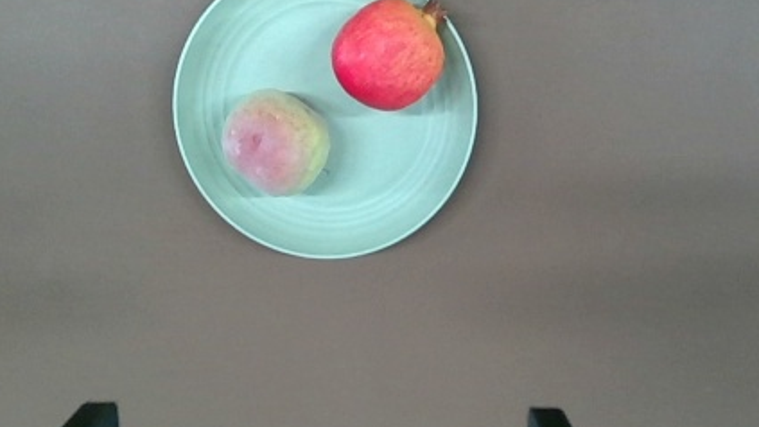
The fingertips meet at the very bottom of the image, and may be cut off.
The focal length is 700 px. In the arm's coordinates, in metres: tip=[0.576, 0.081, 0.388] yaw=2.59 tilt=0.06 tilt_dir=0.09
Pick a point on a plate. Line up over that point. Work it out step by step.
Plate: pixel (388, 176)
Going straight down, the gripper lands at: (380, 172)
Error right in the picture ≈ 0.007 m
Error up in the picture ≈ -0.003 m
Picture right, in the arm's axes = (cos(yaw), sin(yaw)) = (cos(2.59), sin(2.59)) = (-0.852, 0.524)
Picture up, in the arm's axes = (-sin(yaw), cos(yaw)) = (-0.524, -0.852)
Move = error right * picture right + error up * picture up = 0.007 * (-0.852, 0.524) + (-0.003) * (-0.524, -0.852) = (-0.004, 0.006) m
New position = tip + move = (0.576, 0.081) + (-0.004, 0.006) = (0.572, 0.087) m
Distance to move = sqrt((-0.004)^2 + 0.006^2) = 0.007 m
Lined up already (within 0.02 m)? 0.007 < 0.02, so yes
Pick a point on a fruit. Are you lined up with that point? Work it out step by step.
Fruit: pixel (388, 51)
Going straight down, the gripper lands at: (380, 172)
Error right in the picture ≈ 0.008 m
Error up in the picture ≈ 0.092 m
Picture right, in the arm's axes = (cos(yaw), sin(yaw)) = (cos(2.59), sin(2.59)) = (-0.852, 0.524)
Picture up, in the arm's axes = (-sin(yaw), cos(yaw)) = (-0.524, -0.852)
Move = error right * picture right + error up * picture up = 0.008 * (-0.852, 0.524) + 0.092 * (-0.524, -0.852) = (-0.055, -0.074) m
New position = tip + move = (0.576, 0.081) + (-0.055, -0.074) = (0.521, 0.007) m
Distance to move = sqrt((-0.055)^2 + (-0.074)^2) = 0.092 m
Lined up (within 0.02 m)? 0.092 >= 0.02, so no
